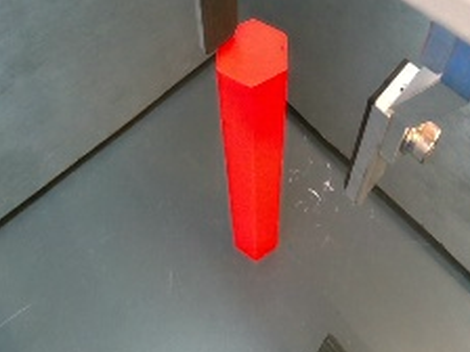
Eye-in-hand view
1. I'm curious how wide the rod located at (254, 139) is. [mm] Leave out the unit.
36
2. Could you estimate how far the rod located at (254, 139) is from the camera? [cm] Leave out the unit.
18
